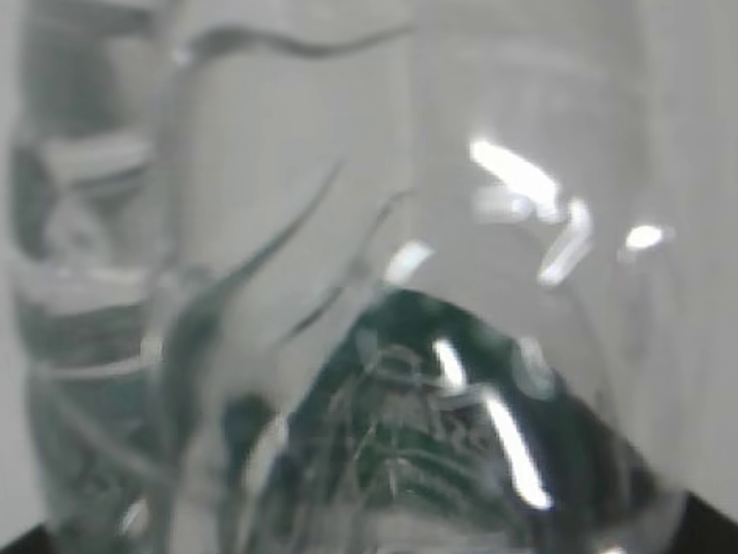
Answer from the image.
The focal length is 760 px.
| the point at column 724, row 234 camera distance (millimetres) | 329 |
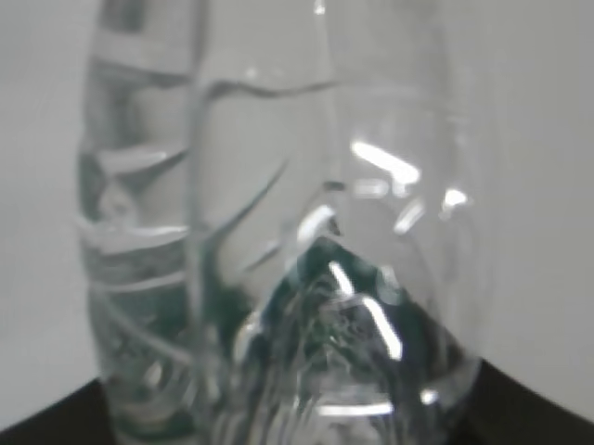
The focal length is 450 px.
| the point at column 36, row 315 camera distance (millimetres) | 273 |
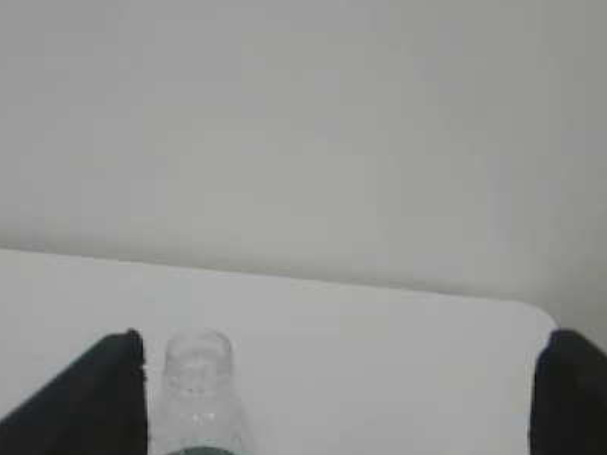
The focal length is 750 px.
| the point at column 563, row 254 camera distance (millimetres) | 642 |
